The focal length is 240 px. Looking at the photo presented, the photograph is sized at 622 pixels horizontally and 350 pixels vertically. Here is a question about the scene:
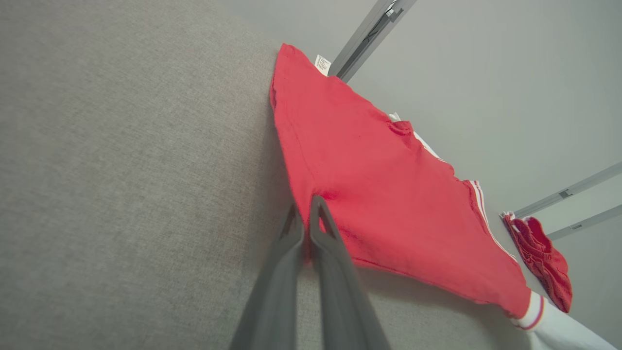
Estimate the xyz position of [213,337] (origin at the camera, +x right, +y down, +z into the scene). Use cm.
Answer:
(-4.9, 7.6, 11.8)

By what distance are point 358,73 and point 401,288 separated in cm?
64.2

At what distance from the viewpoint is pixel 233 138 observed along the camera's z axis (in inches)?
7.31

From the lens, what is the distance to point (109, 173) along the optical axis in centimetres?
12.7

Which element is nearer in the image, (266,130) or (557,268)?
(266,130)

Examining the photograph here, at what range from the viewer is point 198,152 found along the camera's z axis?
163mm

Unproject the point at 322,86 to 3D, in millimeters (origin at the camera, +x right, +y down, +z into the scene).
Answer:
(16, -128, 310)

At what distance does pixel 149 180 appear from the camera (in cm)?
13.6

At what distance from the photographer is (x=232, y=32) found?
28.7cm

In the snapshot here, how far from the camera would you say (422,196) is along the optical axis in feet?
0.937

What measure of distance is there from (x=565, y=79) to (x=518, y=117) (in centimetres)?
14.4

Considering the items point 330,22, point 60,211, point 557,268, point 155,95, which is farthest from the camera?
point 330,22

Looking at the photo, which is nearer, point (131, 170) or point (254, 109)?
point (131, 170)

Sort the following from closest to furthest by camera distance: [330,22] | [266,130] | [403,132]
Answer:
[266,130]
[403,132]
[330,22]

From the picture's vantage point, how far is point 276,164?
0.646ft

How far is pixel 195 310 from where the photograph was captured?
4.66 inches

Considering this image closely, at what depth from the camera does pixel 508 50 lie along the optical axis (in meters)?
0.605

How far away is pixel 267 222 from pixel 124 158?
0.305 ft

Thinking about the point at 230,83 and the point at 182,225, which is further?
the point at 230,83

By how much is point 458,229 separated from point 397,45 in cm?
54.7

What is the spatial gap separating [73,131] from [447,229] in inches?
13.11

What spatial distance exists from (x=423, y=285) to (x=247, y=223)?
179 mm

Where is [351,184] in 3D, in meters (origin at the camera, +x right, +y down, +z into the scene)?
(0.036, 0.000, 0.214)
